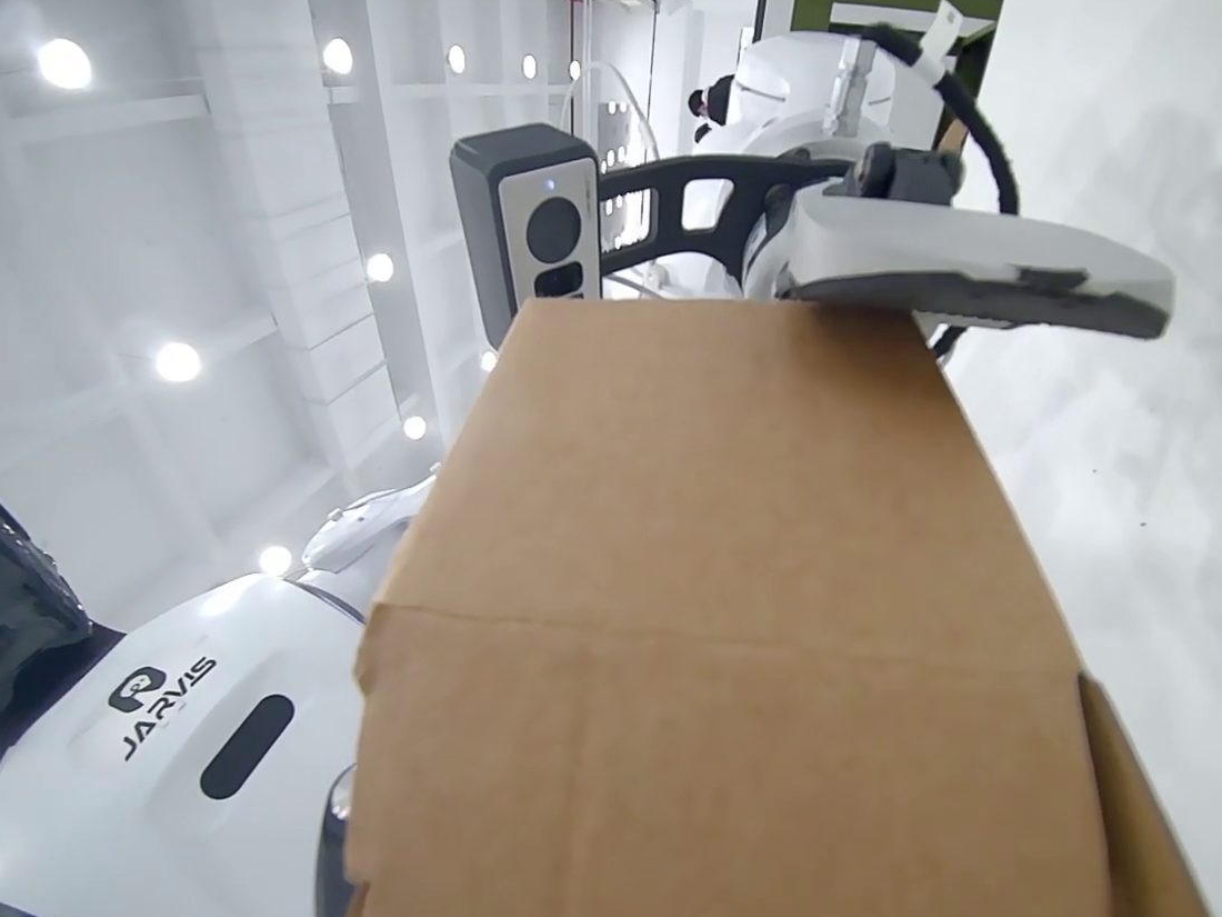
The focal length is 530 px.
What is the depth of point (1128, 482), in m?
0.213
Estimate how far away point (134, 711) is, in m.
0.306
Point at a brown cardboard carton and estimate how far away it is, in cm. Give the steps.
Location: (744, 761)
Opposite edges: (359, 672), (1118, 728)
Size in pixels = √((1118 − 359)² + (728 − 672)²) = 761 px
True size ≈ 7.7 cm
Distance from the camera = focal length × true size ÷ size in pixels = 530 × 7.7 ÷ 761 = 5.4 cm
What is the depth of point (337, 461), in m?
5.010
